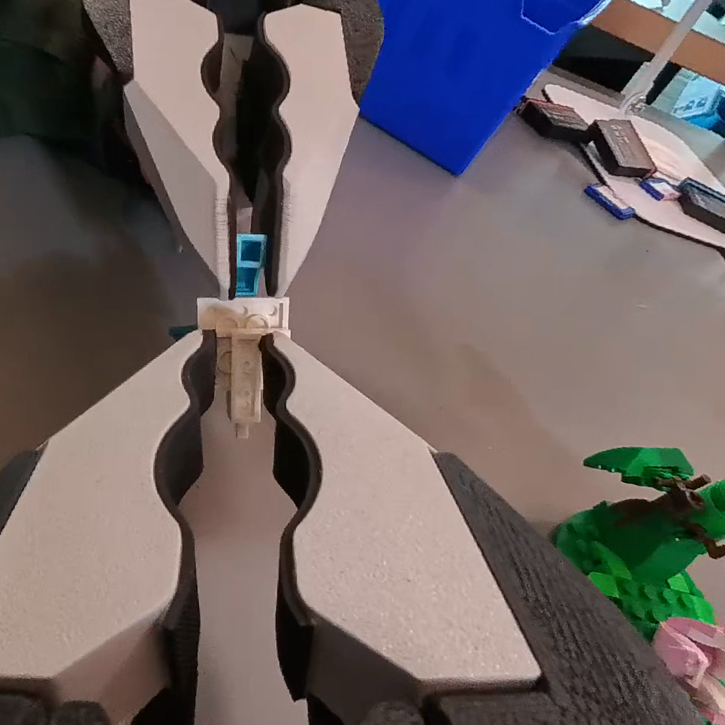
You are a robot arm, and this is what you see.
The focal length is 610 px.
Of the blue bin at (457, 37) and the surface at (217, 636), the lower depth value goes to the surface at (217, 636).
Seen from the camera, the surface at (693, 682) lies further off than the surface at (378, 500) by about 9.3 cm.
Comparing how far the surface at (635, 31) and the surface at (484, 406) are from the camera, the nearer is the surface at (484, 406).
The range from the camera to the surface at (329, 314) is 27.1 cm.
Relative to the camera, the surface at (709, 331) sits at a depth of 42.9 cm.
